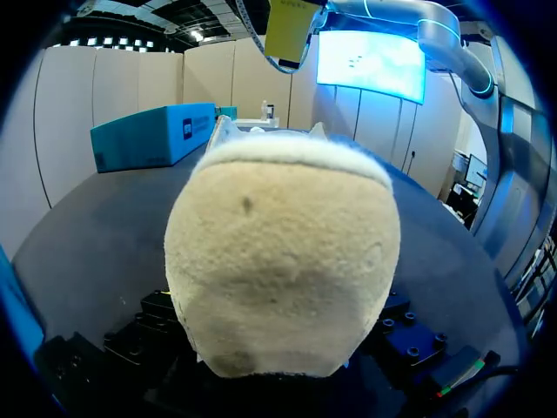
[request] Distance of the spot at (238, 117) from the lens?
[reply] 2.13 meters
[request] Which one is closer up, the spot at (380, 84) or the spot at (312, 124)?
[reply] the spot at (380, 84)
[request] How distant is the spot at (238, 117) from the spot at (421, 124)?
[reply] 2.44 meters
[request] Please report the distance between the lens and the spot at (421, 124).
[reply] 1.62 meters
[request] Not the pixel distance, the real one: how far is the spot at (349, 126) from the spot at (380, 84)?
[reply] 0.77 meters
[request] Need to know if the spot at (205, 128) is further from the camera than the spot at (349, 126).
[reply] no
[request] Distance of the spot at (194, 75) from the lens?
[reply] 1.87 meters
